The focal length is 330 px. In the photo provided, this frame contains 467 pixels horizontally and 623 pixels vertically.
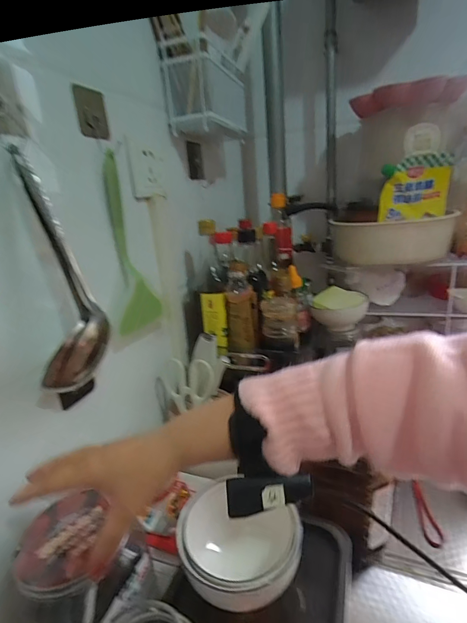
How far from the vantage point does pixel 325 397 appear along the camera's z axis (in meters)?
0.250

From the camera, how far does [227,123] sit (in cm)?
63.2

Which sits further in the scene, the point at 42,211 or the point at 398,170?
the point at 398,170

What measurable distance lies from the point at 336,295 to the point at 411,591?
47.9 centimetres

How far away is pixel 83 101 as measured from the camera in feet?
1.331

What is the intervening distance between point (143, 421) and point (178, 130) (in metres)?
0.527

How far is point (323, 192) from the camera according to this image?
1.037 metres

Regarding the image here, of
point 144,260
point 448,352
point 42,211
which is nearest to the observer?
point 448,352

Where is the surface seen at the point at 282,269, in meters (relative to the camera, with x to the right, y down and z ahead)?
(0.110, -0.095, 0.753)

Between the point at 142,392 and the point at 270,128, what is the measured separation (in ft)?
2.257

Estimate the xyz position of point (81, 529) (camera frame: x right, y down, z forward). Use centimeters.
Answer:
(-14.4, 20.6, 31.6)

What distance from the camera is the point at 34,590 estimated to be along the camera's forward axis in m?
0.274

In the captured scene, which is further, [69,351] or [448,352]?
[69,351]

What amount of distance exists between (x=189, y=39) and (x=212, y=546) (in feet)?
2.376

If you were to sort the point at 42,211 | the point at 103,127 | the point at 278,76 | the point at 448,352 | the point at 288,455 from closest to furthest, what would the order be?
the point at 448,352 → the point at 288,455 → the point at 42,211 → the point at 103,127 → the point at 278,76

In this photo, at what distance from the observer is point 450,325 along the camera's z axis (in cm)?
75.0

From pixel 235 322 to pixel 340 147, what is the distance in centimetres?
53.5

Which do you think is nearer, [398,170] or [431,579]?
[431,579]

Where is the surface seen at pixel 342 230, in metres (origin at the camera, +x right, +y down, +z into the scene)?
(0.227, -0.168, 0.695)

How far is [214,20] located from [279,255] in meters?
0.469

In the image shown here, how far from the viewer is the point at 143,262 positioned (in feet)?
1.636

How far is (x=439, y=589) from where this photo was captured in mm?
441

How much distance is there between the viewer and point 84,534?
312 mm
